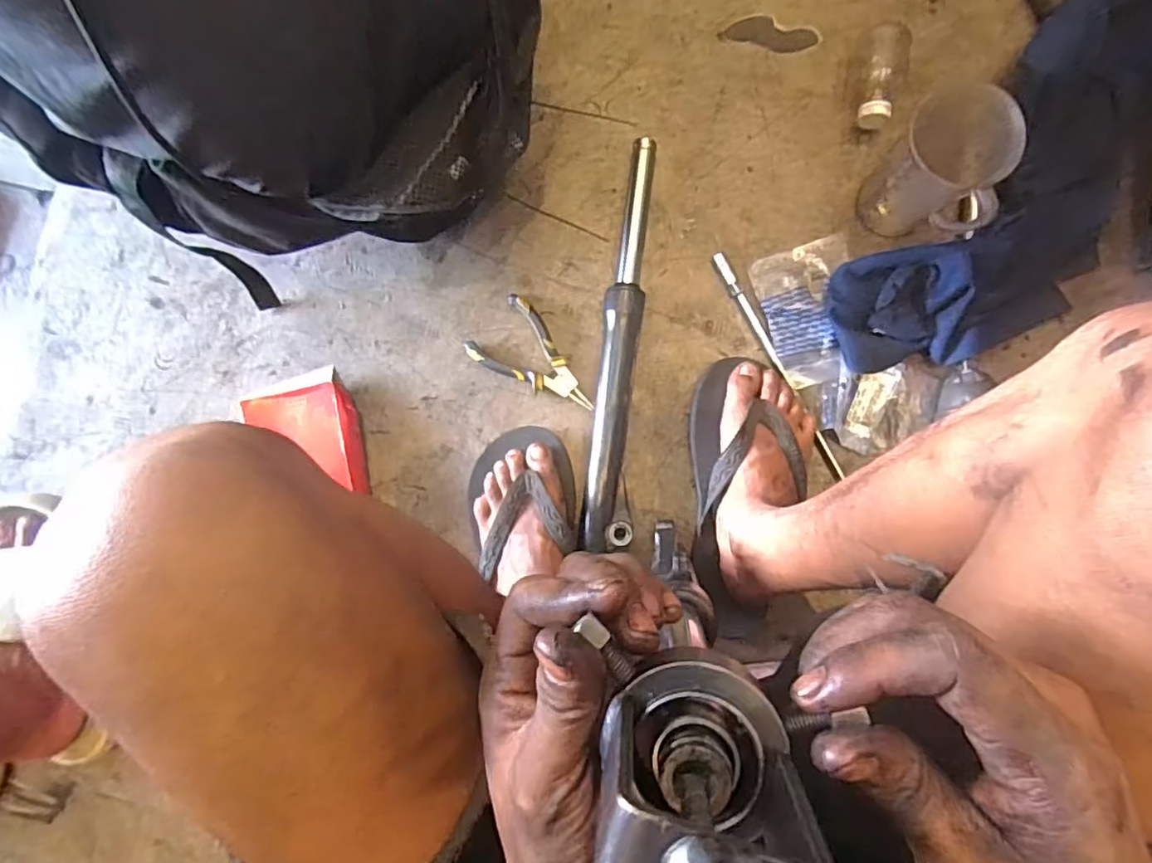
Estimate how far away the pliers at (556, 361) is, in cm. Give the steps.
Edges: (463, 342), (592, 409)
Physical span across the view ≈ 15.4 cm
Span in pixels = √((592 - 463)² + (409 - 342)²) = 145 px
Focal length ≈ 590 px
Distance from the camera = focal length · physical span / span in pixels = 590 · 15.4 / 145 = 62.7 cm
